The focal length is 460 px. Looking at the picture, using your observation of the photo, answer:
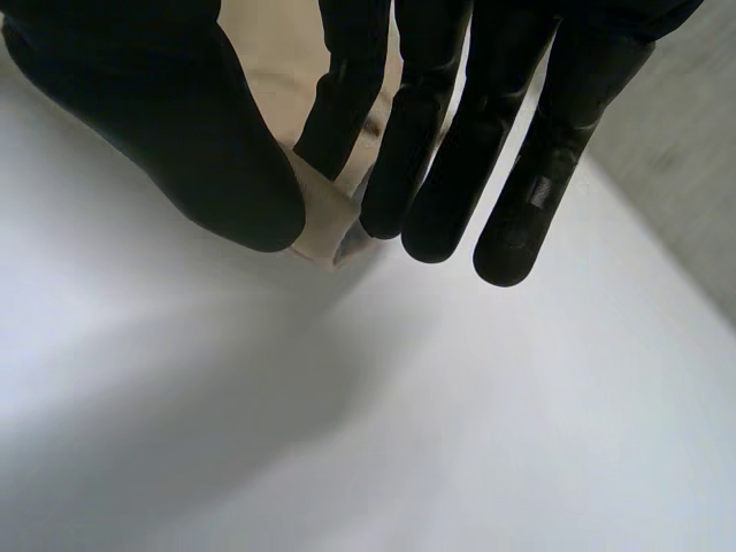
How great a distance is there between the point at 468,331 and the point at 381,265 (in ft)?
0.34

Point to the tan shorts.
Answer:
(323, 225)

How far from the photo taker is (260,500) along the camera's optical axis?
0.31m

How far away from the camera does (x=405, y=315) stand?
0.42 metres

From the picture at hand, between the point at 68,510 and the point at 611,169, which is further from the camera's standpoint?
the point at 611,169

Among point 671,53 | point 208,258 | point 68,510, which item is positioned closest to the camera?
point 68,510

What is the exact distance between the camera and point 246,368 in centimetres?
34.8

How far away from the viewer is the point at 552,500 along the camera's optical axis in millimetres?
367

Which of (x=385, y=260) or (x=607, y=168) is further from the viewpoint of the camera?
(x=607, y=168)

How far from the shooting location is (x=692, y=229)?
1.948 feet

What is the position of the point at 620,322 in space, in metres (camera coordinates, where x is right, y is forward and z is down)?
(0.293, 0.515, 0.058)

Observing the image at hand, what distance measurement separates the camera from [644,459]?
0.42 m

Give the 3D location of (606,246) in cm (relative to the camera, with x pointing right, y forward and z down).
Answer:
(30.7, 57.0, -3.2)

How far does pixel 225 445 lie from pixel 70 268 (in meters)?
0.18

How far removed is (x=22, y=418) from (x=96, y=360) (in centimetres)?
5.2

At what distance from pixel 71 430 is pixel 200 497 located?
9.5 centimetres

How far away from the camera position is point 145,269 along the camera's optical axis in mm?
357

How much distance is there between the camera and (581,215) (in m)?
0.58
